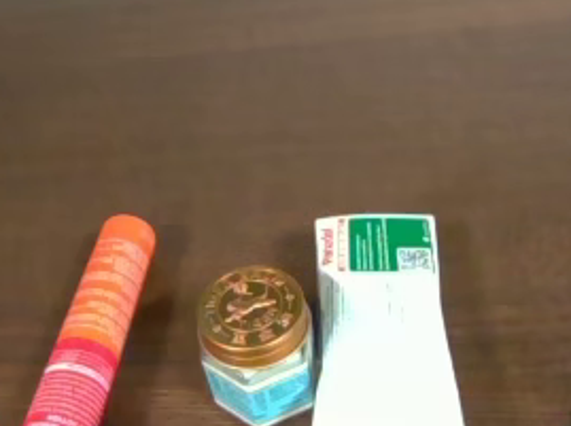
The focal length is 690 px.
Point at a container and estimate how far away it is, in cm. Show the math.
Location: (257, 344)
Endpoints: (202, 353), (312, 343)
Span in the image = √((312 - 202)² + (353 - 343)²) = 110 px
True span ≈ 3.9 cm
Depth = focal length · true span / span in the image = 690 · 3.9 / 110 = 24.5 cm
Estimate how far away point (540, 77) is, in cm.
40.6
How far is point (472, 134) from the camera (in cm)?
37.7
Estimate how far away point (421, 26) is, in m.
0.475
